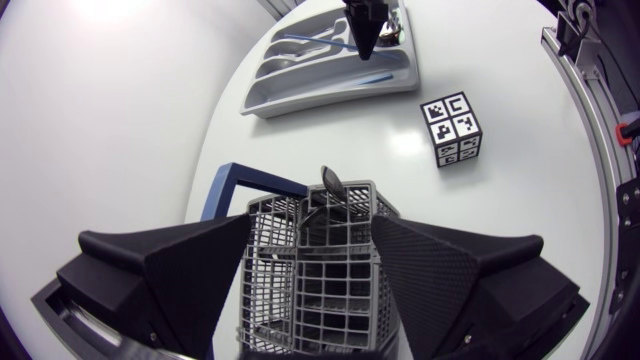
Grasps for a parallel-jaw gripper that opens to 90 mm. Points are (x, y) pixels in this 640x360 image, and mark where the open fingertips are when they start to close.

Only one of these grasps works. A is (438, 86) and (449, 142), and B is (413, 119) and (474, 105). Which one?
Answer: B

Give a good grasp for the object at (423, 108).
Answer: [[421, 140], [479, 122]]

